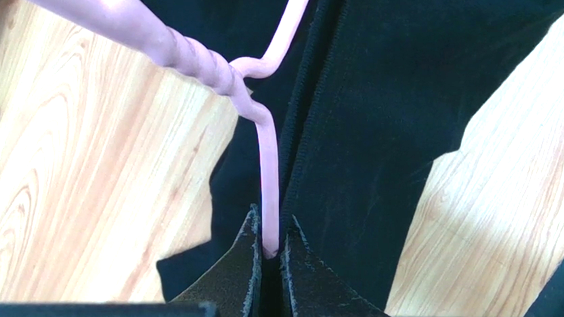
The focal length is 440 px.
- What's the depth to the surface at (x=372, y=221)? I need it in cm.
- 29.0 centimetres.
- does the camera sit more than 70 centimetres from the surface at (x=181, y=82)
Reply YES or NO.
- NO.
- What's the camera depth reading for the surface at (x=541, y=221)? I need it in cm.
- 27.9 centimetres.
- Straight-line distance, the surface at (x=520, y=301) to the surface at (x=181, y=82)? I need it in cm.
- 28.1 centimetres.
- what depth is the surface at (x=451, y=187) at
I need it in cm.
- 29.1 centimetres.
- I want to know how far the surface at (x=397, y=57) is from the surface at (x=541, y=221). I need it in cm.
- 14.0 centimetres.
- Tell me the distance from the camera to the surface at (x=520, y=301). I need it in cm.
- 28.2 centimetres.
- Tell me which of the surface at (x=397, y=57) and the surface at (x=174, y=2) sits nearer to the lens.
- The surface at (x=397, y=57).
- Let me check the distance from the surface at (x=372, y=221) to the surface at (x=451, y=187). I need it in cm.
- 5.7 centimetres.
